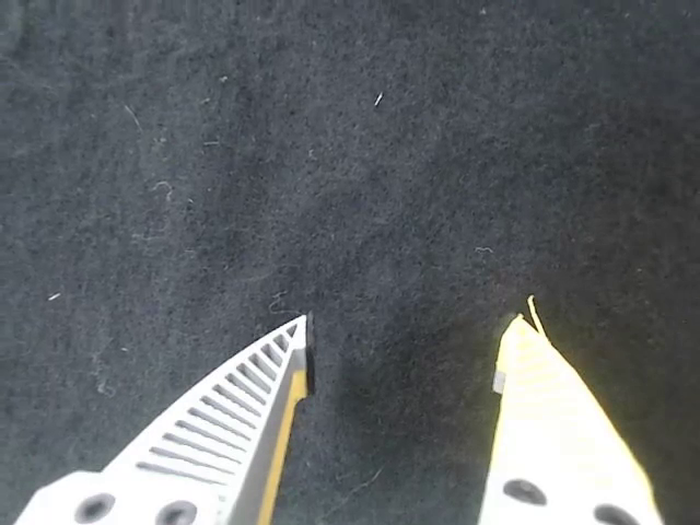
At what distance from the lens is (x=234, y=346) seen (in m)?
0.140

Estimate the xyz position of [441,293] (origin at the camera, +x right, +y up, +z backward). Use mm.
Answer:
(29, -11, -140)

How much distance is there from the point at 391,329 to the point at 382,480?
0.041 metres

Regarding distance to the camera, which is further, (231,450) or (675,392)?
(675,392)

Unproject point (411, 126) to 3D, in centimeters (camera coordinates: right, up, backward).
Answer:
(2.1, 3.8, -14.4)

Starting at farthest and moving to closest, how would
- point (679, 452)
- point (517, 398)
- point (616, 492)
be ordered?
1. point (679, 452)
2. point (517, 398)
3. point (616, 492)

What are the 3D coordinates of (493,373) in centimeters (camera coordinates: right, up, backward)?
(4.3, -3.2, -13.6)

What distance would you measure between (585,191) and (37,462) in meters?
0.174

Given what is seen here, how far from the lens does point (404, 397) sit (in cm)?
13.7

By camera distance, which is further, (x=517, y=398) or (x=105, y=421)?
(x=105, y=421)

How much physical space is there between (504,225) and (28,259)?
0.139m

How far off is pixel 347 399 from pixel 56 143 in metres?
0.115

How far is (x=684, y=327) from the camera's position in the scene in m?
0.135

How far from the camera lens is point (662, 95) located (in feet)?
0.463

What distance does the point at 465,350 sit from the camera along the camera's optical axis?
138 mm

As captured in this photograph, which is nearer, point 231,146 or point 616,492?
point 616,492

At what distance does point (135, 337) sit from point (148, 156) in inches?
2.07

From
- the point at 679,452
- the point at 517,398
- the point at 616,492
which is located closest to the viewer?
the point at 616,492

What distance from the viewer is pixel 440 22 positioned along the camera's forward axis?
14.7 cm

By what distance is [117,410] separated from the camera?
141mm

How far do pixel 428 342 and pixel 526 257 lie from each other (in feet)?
0.119

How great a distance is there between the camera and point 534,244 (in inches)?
5.48

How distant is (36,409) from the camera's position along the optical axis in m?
0.144
